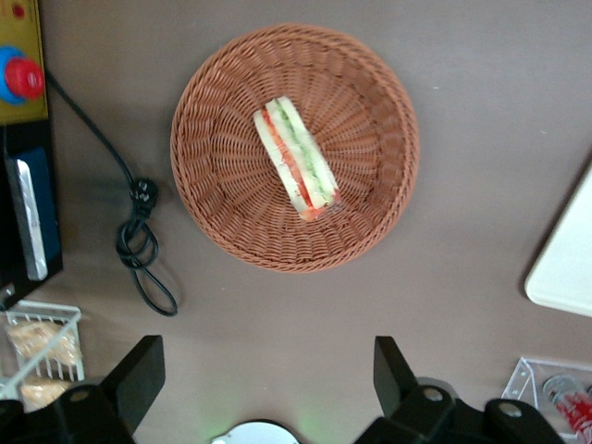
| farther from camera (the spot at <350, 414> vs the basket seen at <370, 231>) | The spot at <350, 414> |
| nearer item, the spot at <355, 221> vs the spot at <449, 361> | The spot at <355, 221> |
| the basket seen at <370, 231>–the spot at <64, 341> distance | 19.6 inches |
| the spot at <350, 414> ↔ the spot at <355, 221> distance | 15.3 inches |
